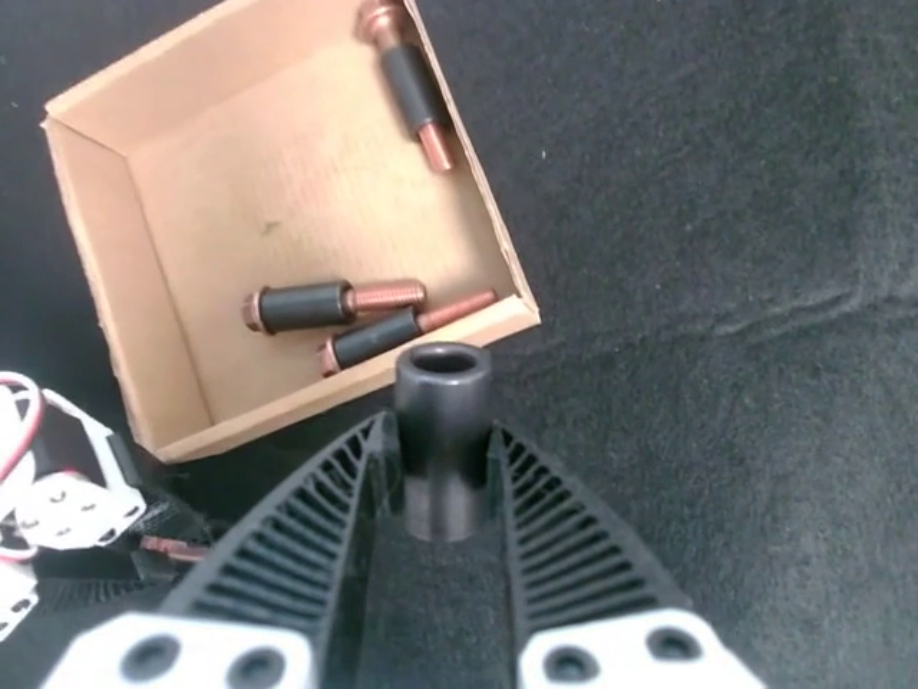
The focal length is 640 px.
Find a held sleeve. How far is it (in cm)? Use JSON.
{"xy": [442, 481], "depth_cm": 12.7}
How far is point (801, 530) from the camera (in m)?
0.222
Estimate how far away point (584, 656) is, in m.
0.076
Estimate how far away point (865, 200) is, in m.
0.228
